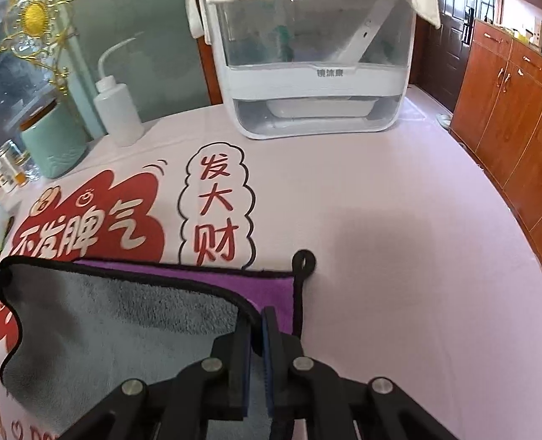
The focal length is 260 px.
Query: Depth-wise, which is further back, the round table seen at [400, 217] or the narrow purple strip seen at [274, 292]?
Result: round table
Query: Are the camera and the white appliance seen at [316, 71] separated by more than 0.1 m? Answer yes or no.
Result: Yes
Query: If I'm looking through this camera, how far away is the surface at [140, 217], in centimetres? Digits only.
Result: 27.6
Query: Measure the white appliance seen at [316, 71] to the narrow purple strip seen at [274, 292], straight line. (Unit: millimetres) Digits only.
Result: 242
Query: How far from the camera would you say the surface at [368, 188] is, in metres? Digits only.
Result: 0.283
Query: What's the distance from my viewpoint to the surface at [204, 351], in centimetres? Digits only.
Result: 13.6
